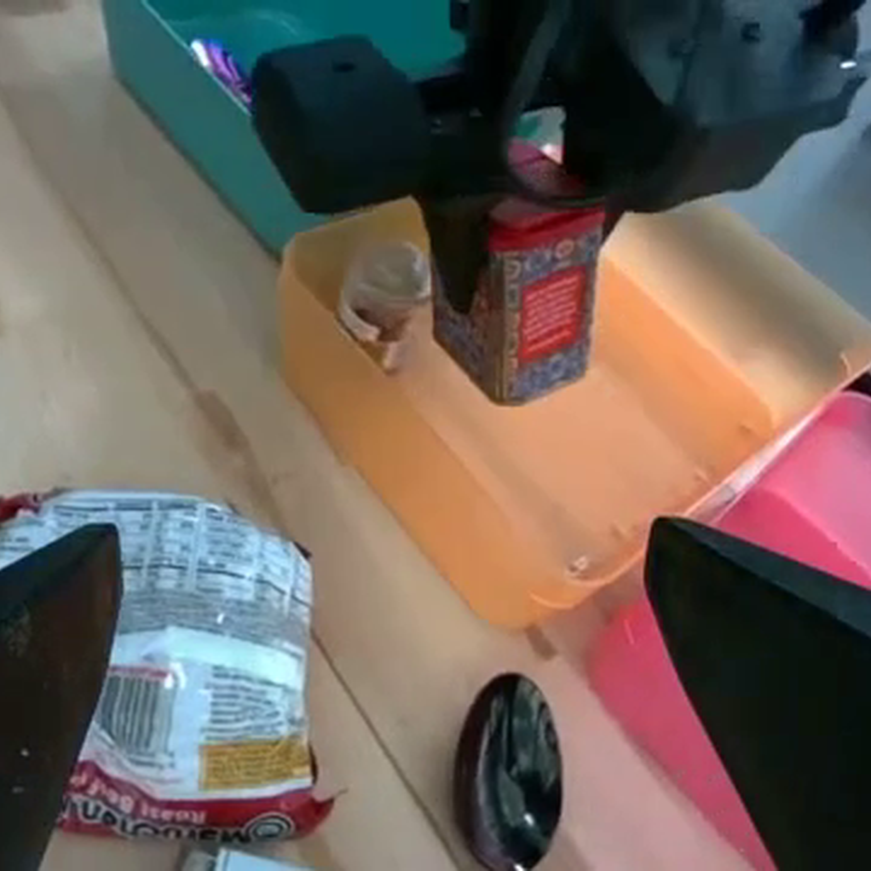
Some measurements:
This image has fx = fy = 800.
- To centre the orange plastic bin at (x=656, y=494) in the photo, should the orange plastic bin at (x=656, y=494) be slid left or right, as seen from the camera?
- Left
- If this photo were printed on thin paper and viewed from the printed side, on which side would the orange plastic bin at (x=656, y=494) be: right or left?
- Right
